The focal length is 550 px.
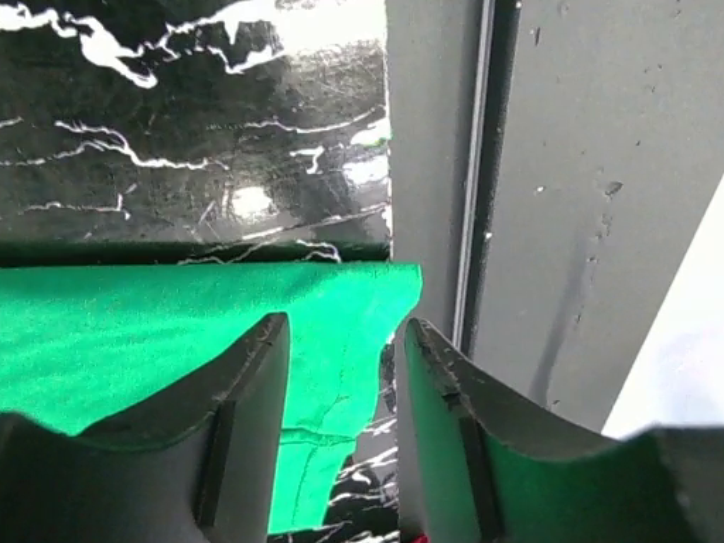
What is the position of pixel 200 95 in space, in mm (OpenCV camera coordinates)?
(-47, -51, 158)

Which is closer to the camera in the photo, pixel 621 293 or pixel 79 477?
pixel 79 477

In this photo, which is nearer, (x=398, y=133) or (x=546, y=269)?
(x=398, y=133)

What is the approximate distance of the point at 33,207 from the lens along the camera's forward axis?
0.17 meters

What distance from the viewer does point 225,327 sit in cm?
21.1

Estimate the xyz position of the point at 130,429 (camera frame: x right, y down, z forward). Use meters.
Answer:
(-0.031, 0.021, 0.074)

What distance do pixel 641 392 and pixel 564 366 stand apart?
0.352ft

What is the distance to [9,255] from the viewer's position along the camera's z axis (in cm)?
17.3

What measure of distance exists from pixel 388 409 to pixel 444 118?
0.579 ft

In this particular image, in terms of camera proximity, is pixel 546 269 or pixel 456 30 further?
pixel 546 269

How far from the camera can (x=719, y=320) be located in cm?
36.1

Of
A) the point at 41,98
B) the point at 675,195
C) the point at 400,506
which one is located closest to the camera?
the point at 41,98

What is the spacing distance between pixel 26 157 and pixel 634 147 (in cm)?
22.0

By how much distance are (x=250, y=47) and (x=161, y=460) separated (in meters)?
0.13

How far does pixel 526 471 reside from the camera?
5.5 centimetres

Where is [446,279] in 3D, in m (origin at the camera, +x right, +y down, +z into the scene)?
(0.038, 0.003, 0.252)

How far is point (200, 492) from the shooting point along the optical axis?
7.3cm

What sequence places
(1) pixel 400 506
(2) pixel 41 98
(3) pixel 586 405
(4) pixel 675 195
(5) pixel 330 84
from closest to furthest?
(2) pixel 41 98 < (5) pixel 330 84 < (4) pixel 675 195 < (3) pixel 586 405 < (1) pixel 400 506

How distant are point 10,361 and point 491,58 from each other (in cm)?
19.9

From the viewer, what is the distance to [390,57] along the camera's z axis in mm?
171

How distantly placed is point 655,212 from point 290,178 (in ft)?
0.58

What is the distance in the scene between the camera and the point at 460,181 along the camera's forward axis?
0.21 m

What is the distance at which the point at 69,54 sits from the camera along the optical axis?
0.459 ft
